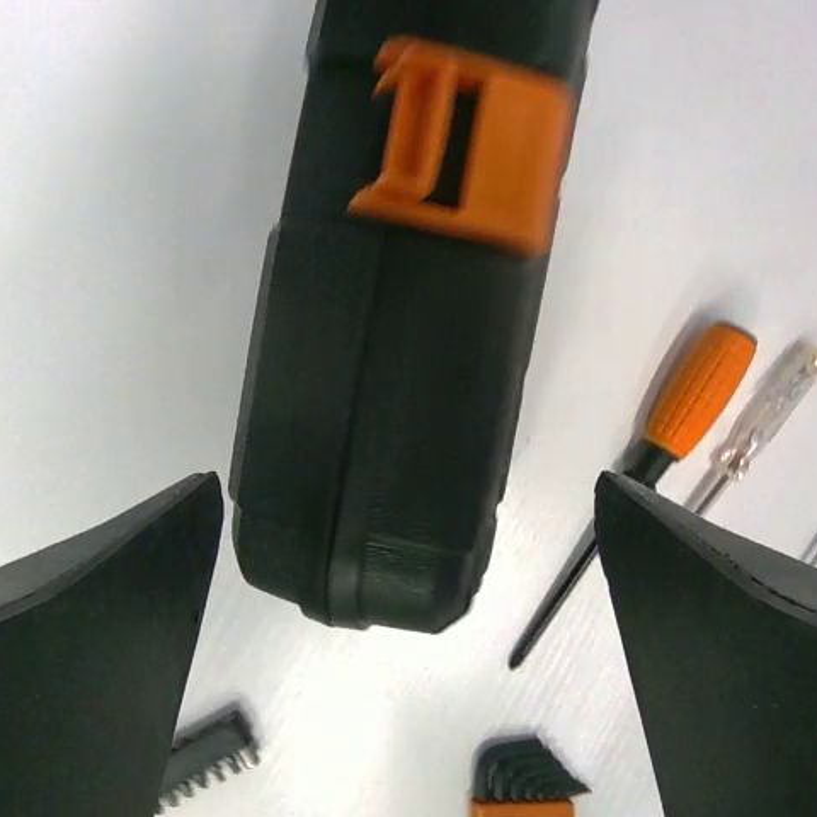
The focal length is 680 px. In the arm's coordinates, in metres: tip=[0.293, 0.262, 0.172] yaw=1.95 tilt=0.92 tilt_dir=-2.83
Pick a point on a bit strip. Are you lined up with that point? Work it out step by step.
Bit strip: pixel (208, 749)
Where the gripper would land if it went straight down: (392, 477)
Offset right in the picture ≈ -0.069 m
Offset up in the picture ≈ -0.128 m
Picture right, in the arm's axes = (cos(yaw), sin(yaw)) = (cos(1.95), sin(1.95)) = (-0.370, 0.929)
Picture up, in the arm's axes = (-sin(yaw), cos(yaw)) = (-0.929, -0.370)
Move = offset right * picture right + offset up * picture up = -0.069 * (-0.370, 0.929) + (-0.128) * (-0.929, -0.370) = (0.144, -0.017) m
Goal = tip + move = (0.293, 0.262) + (0.144, -0.017) = (0.437, 0.245) m
Distance to move = sqrt(0.144^2 + (-0.017)^2) = 0.145 m
Lined up (within 0.02 m)? 0.145 >= 0.02, so no
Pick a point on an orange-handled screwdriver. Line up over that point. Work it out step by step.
Orange-handled screwdriver: pixel (693, 392)
Where the gripper would land if it went straight down: (392, 477)
Offset right in the picture ≈ 0.144 m
Offset up in the picture ≈ 0.027 m
Picture right, in the arm's axes = (cos(yaw), sin(yaw)) = (cos(1.95), sin(1.95)) = (-0.370, 0.929)
Picture up, in the arm's axes = (-sin(yaw), cos(yaw)) = (-0.929, -0.370)
Move = offset right * picture right + offset up * picture up = 0.144 * (-0.370, 0.929) + 0.027 * (-0.929, -0.370) = (-0.078, 0.124) m
Goal = tip + move = (0.293, 0.262) + (-0.078, 0.124) = (0.215, 0.386) m
Distance to move = sqrt((-0.078)^2 + 0.124^2) = 0.146 m
Lined up to begin with (within 0.02 m)? 0.146 >= 0.02, so no
